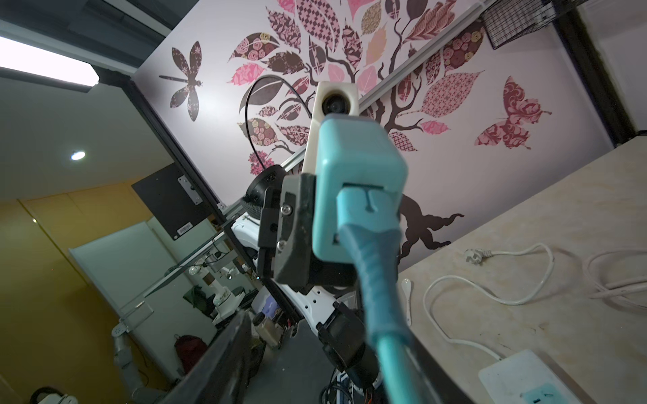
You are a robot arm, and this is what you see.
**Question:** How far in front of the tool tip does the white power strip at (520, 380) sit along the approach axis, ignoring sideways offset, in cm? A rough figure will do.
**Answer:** 9 cm

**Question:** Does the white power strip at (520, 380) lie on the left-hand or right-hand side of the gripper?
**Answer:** right

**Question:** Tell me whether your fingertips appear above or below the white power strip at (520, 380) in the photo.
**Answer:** above

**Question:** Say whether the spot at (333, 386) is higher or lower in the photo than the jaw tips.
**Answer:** lower

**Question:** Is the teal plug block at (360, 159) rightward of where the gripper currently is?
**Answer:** yes

